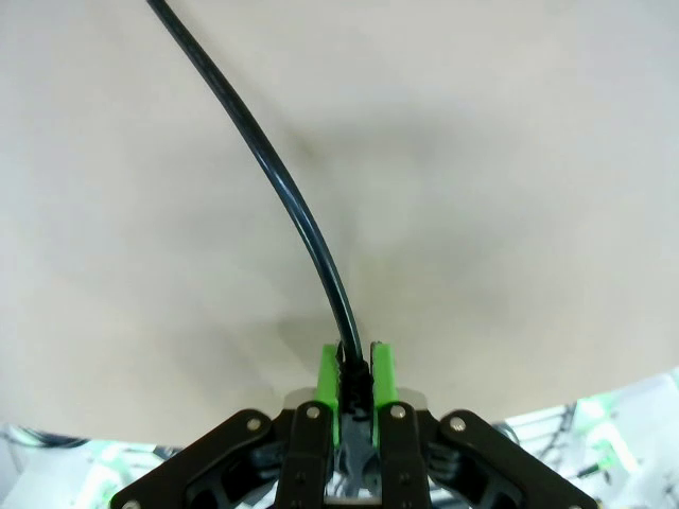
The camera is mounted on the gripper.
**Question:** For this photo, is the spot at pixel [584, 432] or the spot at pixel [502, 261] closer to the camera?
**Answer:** spot at pixel [502, 261]

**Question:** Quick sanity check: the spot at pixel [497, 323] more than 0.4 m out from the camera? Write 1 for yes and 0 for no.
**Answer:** 0

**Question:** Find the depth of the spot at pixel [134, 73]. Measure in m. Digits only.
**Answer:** 0.152

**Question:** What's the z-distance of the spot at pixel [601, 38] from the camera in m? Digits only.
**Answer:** 0.139

